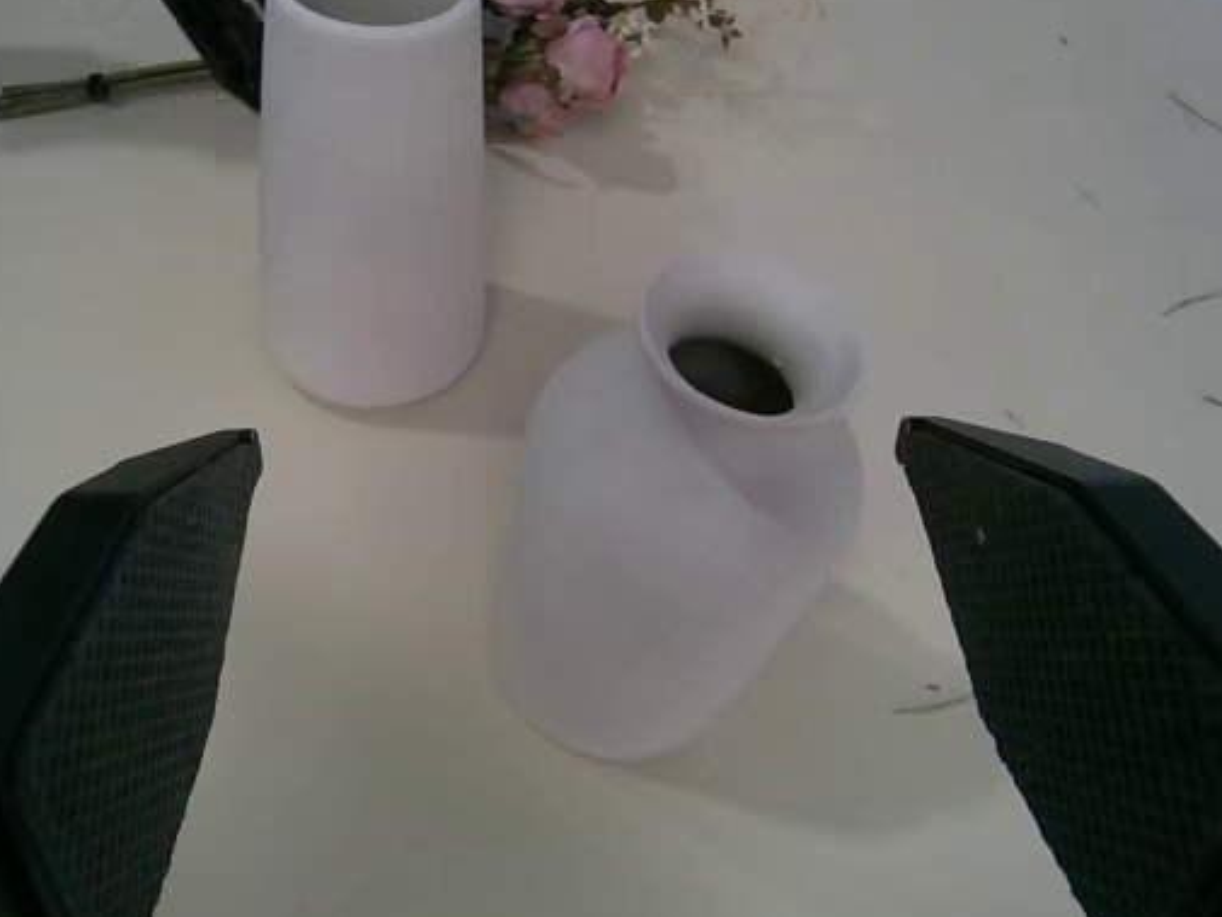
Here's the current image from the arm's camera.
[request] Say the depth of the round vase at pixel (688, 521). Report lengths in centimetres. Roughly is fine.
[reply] roughly 18 centimetres
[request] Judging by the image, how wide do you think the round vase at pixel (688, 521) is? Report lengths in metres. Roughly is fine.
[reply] roughly 0.07 metres
